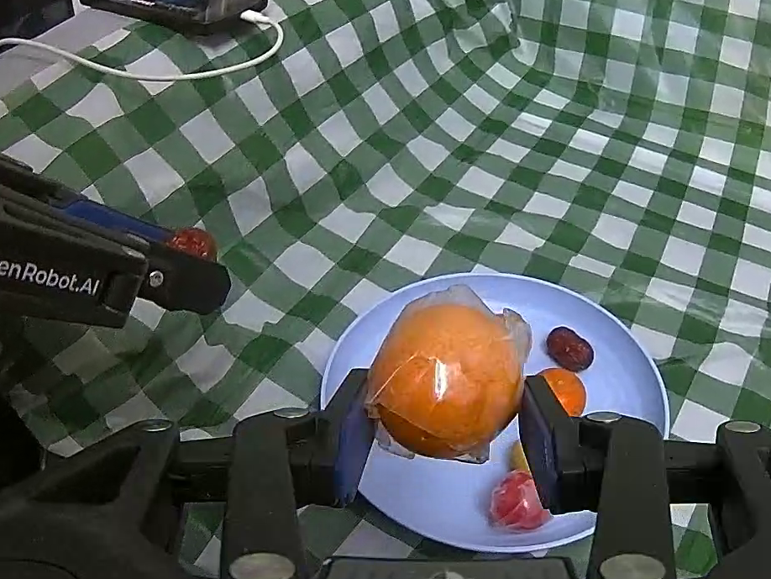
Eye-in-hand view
If the arm must grab whichever item is horizontally nearer the left edge of the image, which does it take, the orange fruit at column 447, row 376 or the dark red date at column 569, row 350?
Answer:
the orange fruit
Moving the dark red date the least distance sideways to touch a side border, which border, right or left, would it touch?
Answer:
right
Poking the red fruit at column 517, row 509 so it moves away from the image's vertical centre line: left or right side?
Answer:
left
After a quarter turn clockwise of the image, which of the red fruit at column 517, row 509 or the dark red date lies closer to the left edge?
Answer:
the red fruit
